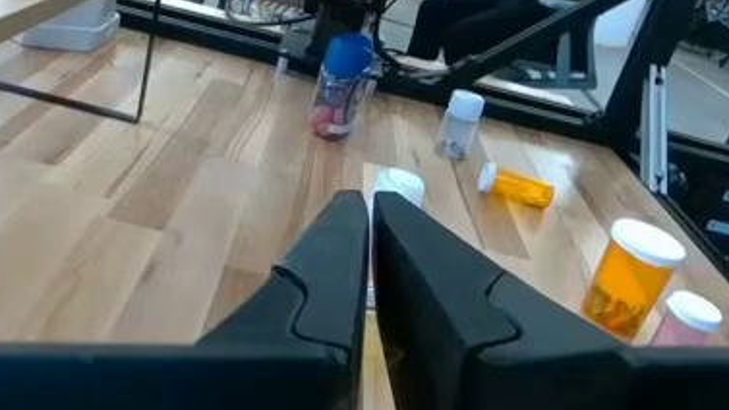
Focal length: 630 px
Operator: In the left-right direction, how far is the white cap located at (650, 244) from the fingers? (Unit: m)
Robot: 0.202 metres to the right
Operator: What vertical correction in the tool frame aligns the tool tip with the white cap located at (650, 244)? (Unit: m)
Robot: 0.161 metres down
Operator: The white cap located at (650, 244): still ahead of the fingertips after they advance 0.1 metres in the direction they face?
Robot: yes
